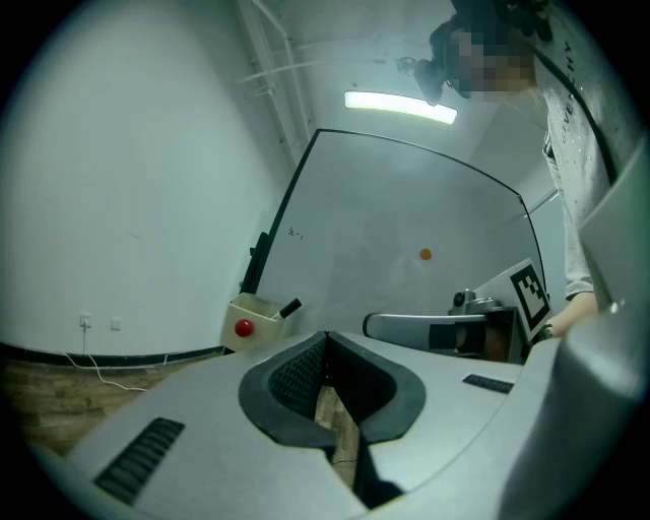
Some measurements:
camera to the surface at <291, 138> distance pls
211.3 cm from the camera.
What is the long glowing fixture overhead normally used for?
Lighting the room
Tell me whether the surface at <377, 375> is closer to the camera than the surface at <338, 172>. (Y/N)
Y.
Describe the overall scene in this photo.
A fisheye view shows a pale room with a large black-framed whiteboard, a wood-look floor and a bright ceiling light. A pale gripper with dark textured pads fills the lower part of the view. A person in a light top stands at the right, near a device bearing a square black-and-white pattern.
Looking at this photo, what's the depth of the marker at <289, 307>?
Approximately 25.8 cm.
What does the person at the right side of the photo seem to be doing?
They seem to be holding or operating a gripper-like device.
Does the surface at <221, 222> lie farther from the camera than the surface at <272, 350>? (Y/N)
Y.
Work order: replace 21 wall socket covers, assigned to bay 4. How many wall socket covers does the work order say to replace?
The work order says to replace 21 wall socket covers.
